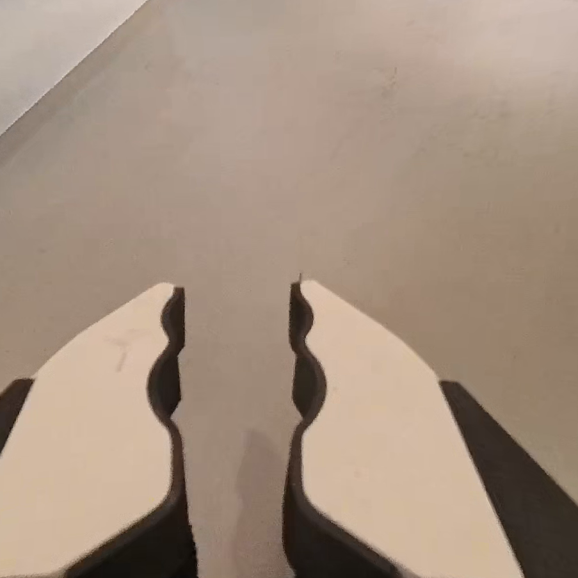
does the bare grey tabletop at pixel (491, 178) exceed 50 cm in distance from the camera No.
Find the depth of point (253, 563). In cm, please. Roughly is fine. Somewhere near 16 cm.
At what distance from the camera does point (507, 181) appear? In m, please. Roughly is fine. 0.25 m, roughly.
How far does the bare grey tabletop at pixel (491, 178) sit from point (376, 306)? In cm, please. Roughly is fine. Looks like 9 cm.
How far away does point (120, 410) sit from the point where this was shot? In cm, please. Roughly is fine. Its depth is about 8 cm.
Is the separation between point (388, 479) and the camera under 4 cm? No.
